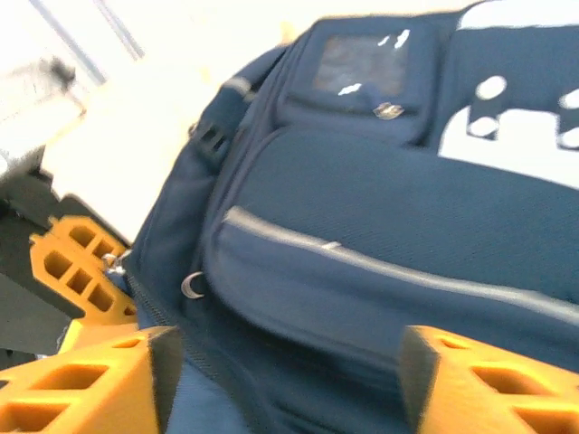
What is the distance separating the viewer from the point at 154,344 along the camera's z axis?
7.9 centimetres

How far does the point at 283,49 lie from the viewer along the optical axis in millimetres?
369

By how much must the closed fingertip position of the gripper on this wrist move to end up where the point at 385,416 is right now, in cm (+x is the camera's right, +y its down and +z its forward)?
(5.4, 7.8, 10.3)

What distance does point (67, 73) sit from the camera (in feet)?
0.41

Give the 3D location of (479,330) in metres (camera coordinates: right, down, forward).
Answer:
(0.103, 0.062, 0.191)

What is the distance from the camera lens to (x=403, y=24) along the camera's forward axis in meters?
0.35

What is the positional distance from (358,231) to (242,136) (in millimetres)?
140

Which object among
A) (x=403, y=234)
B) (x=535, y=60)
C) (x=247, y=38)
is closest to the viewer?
(x=403, y=234)

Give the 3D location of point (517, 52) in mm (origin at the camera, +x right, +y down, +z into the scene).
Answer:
(194, -137, 299)

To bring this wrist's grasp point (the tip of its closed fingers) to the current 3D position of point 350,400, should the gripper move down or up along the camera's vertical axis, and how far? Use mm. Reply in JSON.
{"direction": "down", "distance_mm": 73}

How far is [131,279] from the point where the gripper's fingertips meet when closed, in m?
0.10

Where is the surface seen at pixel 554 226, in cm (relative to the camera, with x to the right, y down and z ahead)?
(16.7, 0.7, 22.0)

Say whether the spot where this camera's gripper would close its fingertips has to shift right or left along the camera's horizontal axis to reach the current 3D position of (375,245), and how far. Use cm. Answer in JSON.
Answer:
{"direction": "right", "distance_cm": 5.9}

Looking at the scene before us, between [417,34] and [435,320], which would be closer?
[435,320]

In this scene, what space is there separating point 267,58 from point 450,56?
0.575ft

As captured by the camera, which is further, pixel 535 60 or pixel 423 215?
pixel 535 60

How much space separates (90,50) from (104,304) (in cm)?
52.4

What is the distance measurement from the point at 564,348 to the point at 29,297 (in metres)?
0.24

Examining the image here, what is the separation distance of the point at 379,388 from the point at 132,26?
599 millimetres

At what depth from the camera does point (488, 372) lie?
0.07m

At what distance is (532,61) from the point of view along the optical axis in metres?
0.29

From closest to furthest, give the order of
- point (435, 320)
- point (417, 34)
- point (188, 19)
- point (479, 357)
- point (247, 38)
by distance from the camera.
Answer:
point (479, 357) < point (435, 320) < point (417, 34) < point (247, 38) < point (188, 19)

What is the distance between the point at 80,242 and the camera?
16.5cm

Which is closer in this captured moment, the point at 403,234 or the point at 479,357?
the point at 479,357

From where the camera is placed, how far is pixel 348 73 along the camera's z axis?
336 mm

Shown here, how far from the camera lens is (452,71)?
0.32 meters

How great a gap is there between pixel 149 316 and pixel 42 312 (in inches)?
1.66
